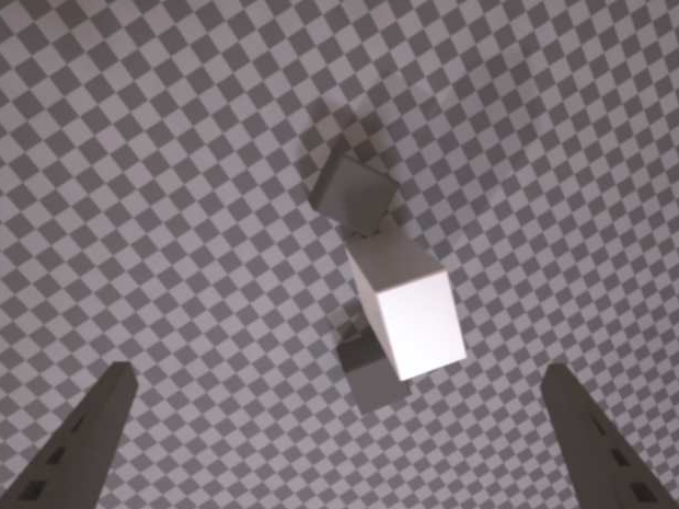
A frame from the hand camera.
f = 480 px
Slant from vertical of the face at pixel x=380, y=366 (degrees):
89
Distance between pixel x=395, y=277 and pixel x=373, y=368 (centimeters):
7
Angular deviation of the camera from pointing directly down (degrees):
19
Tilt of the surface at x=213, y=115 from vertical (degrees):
90
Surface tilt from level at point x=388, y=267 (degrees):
90
